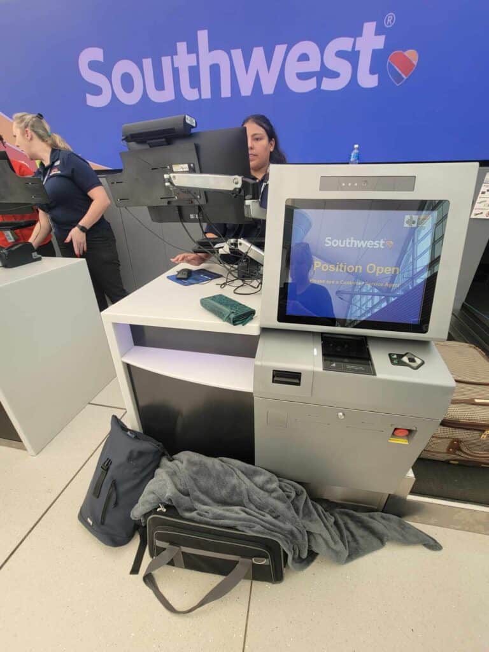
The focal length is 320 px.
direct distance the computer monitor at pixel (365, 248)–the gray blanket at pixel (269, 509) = 84.7cm
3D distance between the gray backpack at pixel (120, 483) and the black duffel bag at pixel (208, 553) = 38.6cm
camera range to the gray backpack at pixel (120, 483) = 113.5cm
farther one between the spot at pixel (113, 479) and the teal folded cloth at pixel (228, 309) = The spot at pixel (113, 479)
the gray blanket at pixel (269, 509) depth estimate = 103.2cm
